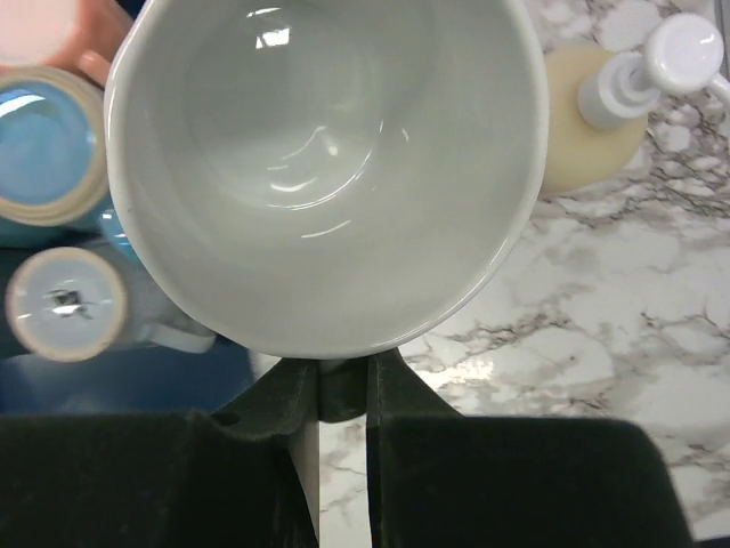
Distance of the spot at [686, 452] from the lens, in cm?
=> 37 cm.
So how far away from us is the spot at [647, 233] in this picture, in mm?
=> 364 mm.
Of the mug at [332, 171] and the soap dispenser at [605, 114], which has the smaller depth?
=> The mug.
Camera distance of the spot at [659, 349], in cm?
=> 37 cm.
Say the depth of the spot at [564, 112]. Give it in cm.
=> 23 cm.
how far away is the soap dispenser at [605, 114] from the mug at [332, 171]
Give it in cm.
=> 15 cm.
